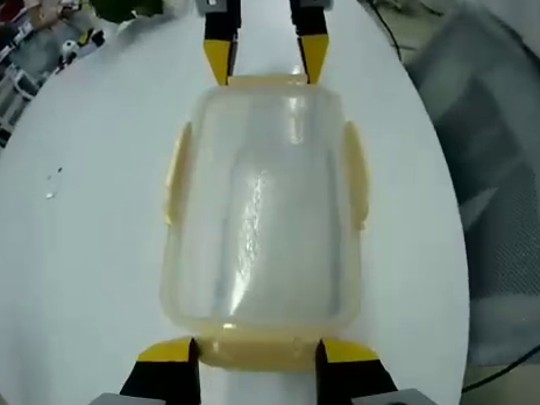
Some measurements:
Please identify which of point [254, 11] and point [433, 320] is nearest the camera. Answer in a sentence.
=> When point [254, 11] and point [433, 320] are compared by distance to the camera, the closer is point [433, 320].
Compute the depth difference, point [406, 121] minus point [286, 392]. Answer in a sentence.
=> The camera's distance to point [406, 121] is greater than its distance to point [286, 392] by 10.7 cm.
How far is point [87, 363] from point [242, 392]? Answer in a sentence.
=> The distance from point [87, 363] to point [242, 392] is 19.1 cm.
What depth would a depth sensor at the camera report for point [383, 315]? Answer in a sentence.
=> From where the picture was taken, point [383, 315] is about 18.4 cm away.
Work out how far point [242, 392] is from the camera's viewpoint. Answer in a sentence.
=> The distance from the camera to point [242, 392] is 16.6 cm.
